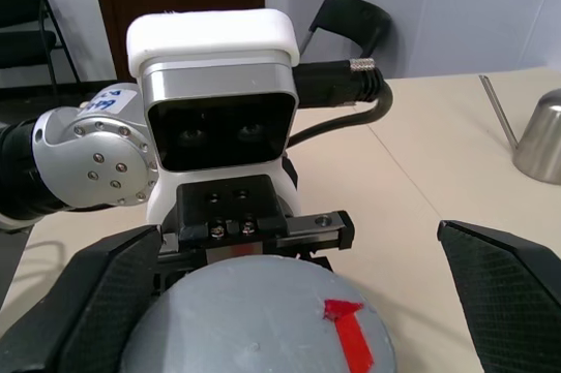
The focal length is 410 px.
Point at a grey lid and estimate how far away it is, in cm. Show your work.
Position in the image: (234, 366)
Endpoints: (124, 353), (393, 353)
Size in pixels = 393 - 124 = 269 px
Real size ≈ 4.7 cm
Depth = focal length × real size / size in pixels = 410 × 4.7 / 269 = 7.2 cm
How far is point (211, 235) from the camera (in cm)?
13.2
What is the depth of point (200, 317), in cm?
7.6
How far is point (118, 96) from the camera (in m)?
0.221
